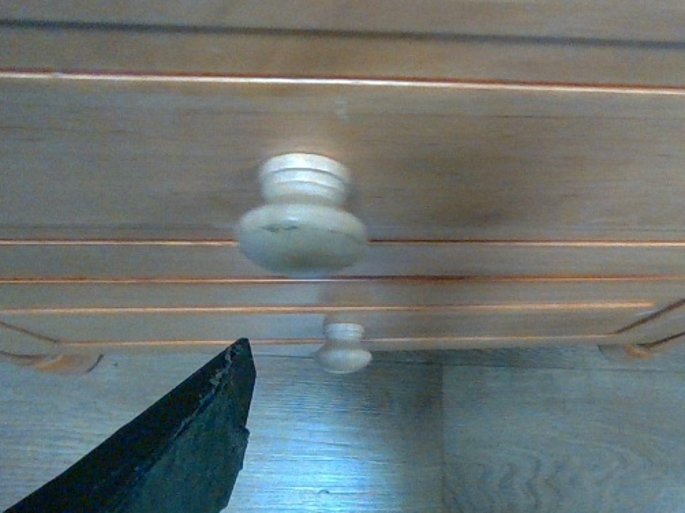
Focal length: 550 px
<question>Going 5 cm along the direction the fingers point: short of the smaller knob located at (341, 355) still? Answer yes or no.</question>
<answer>yes</answer>
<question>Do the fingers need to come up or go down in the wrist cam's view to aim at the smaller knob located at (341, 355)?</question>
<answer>down</answer>
